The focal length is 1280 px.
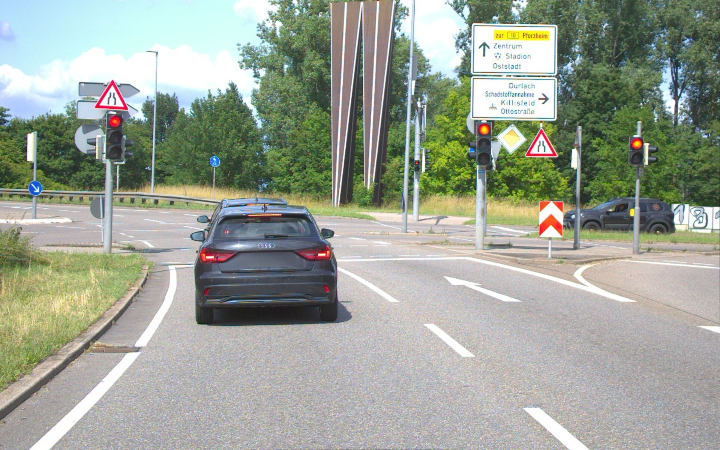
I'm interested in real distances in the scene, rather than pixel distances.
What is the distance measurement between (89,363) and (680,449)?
233 inches

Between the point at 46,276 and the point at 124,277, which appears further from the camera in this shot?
the point at 124,277

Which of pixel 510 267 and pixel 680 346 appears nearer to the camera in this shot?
pixel 680 346

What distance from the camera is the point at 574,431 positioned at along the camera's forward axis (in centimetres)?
850

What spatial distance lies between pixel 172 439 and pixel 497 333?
6.83 metres

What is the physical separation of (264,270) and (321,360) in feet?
10.1

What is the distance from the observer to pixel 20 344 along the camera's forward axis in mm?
11888

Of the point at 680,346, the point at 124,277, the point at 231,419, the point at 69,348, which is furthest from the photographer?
the point at 124,277

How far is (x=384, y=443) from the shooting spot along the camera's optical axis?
8041 mm

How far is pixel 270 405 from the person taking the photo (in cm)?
954

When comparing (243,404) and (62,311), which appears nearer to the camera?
(243,404)

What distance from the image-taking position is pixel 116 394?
1008 centimetres

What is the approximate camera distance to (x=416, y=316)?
16137 mm

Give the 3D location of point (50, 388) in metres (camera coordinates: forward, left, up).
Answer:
(10.14, 2.42, -1.32)

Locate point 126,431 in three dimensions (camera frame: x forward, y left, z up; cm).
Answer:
(843, 152, -138)

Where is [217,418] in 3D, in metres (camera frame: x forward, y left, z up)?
(9.04, 0.98, -1.39)

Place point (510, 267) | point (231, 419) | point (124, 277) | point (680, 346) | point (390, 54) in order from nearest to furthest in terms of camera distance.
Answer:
1. point (231, 419)
2. point (680, 346)
3. point (124, 277)
4. point (510, 267)
5. point (390, 54)

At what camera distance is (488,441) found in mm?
8142

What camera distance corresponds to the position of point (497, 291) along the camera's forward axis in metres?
19.9

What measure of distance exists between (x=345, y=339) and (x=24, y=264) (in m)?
9.23

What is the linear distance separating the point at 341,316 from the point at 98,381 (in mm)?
5016

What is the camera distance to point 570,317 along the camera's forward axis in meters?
16.3

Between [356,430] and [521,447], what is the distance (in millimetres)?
1216
